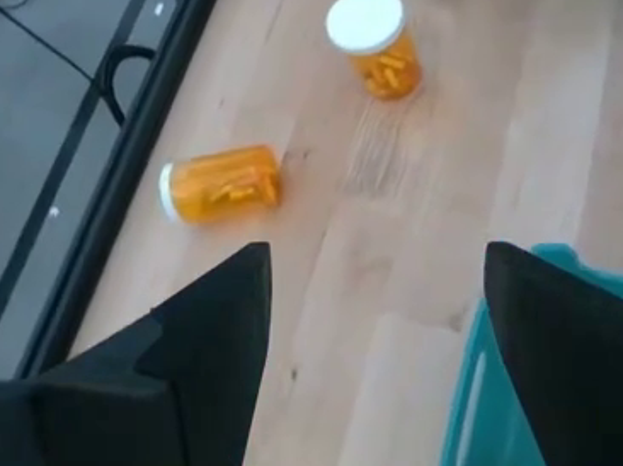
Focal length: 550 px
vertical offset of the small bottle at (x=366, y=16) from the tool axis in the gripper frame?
Up 3.3 cm.
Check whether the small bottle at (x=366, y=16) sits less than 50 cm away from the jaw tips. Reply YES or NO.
YES.
